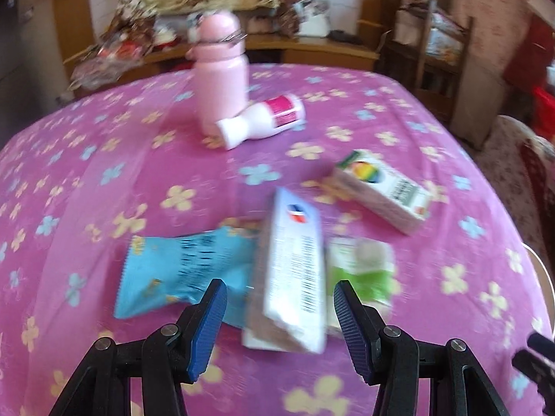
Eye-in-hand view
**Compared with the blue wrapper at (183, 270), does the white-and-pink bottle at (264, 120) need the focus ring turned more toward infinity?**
yes

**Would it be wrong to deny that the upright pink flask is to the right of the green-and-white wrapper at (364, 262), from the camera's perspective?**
no

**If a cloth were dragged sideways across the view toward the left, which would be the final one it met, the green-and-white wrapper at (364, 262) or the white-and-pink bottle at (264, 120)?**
the white-and-pink bottle

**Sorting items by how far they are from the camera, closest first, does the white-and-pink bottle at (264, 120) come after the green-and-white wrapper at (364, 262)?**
yes

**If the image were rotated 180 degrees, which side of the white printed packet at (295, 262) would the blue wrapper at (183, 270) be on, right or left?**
right

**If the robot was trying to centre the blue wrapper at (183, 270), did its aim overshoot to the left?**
no

